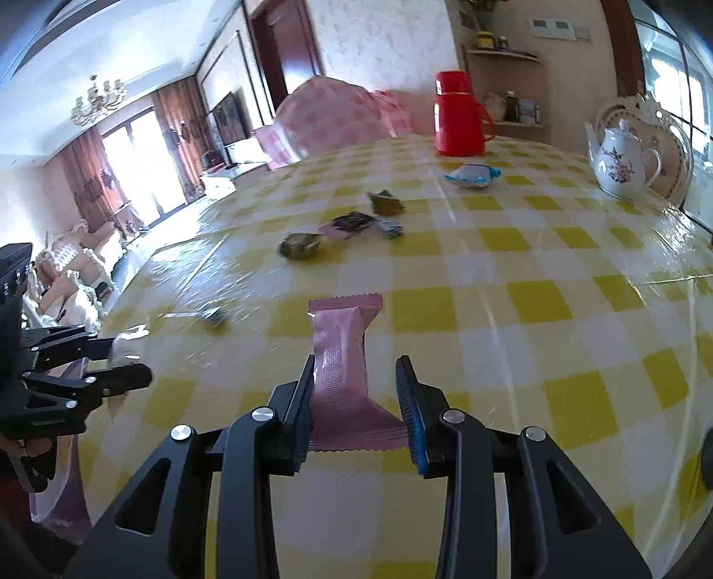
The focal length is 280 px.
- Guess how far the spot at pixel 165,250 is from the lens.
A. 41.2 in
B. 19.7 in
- B
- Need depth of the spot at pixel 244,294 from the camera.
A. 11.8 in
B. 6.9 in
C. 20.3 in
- A
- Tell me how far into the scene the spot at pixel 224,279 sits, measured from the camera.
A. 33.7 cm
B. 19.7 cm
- A
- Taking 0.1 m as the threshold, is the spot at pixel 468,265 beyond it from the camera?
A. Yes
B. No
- A
